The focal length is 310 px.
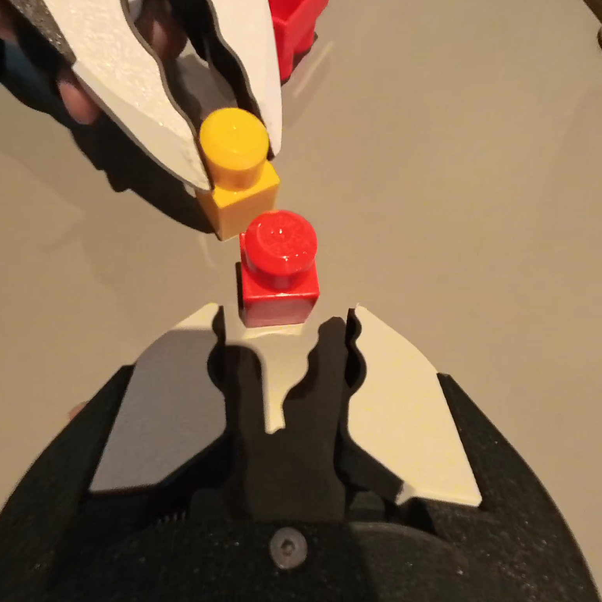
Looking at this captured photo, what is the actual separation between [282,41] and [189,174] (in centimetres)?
11.8

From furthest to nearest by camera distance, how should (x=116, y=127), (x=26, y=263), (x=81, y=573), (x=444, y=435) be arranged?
(x=116, y=127) → (x=26, y=263) → (x=444, y=435) → (x=81, y=573)

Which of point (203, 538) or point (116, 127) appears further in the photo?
point (116, 127)

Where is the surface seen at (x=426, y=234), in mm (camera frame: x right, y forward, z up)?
(73, 195, 37)

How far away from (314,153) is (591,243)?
17.9 centimetres

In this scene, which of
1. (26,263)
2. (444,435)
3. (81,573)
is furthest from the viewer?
(26,263)

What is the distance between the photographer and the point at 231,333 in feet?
0.514

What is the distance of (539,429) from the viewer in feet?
0.522

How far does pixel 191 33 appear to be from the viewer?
6.10 inches

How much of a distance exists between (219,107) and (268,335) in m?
0.153

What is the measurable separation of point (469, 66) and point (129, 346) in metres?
0.302

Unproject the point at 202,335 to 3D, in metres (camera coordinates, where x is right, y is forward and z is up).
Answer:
(-0.032, 0.100, -0.012)

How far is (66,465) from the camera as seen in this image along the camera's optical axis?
5.8 centimetres

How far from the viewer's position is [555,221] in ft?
0.689

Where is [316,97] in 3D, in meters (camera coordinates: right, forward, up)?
(0.009, 0.224, 0.134)

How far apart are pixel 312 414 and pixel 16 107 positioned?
24.8 cm

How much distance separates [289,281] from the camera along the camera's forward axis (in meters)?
0.119

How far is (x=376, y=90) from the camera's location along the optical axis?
0.765ft

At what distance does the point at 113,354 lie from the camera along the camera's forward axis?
0.475 feet

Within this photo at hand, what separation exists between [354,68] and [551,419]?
252mm

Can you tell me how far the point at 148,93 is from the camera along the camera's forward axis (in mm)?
117

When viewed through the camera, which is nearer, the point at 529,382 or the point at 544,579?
the point at 544,579

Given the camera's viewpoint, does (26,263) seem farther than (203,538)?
Yes
